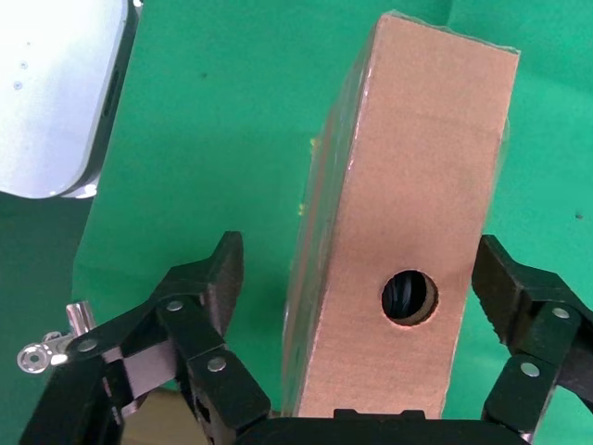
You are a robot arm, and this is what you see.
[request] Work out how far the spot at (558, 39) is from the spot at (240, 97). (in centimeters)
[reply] 29.2 centimeters.
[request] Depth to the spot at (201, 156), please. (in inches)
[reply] 14.4 inches.
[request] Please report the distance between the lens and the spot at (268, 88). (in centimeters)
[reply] 35.9 centimeters.
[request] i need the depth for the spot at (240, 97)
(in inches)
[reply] 14.2 inches.
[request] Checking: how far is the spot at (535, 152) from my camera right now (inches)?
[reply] 13.8 inches.
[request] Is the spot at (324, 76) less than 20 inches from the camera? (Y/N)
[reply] Y.
